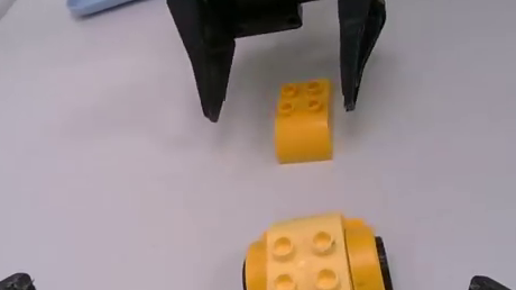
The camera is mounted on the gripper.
Q: width of the yellow block at (302, 126)?
(A) 0.020 m
(B) 0.009 m
(C) 0.013 m
(D) 0.032 m
A: D
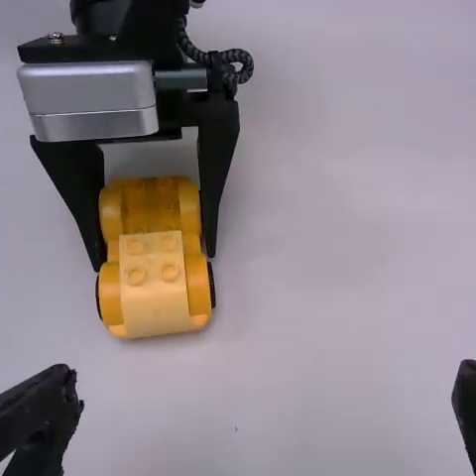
Q: width of the paler yellow block?
(A) 0.138 m
(B) 0.029 m
(C) 0.082 m
(D) 0.049 m
A: D
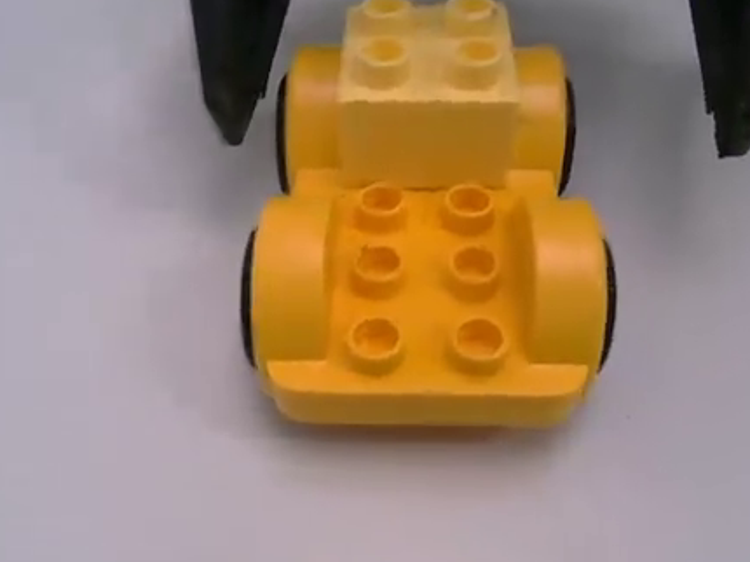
Q: width of the pale yellow studded block at (428, 82)?
(A) 0.064 m
(B) 0.131 m
(C) 0.032 m
A: C
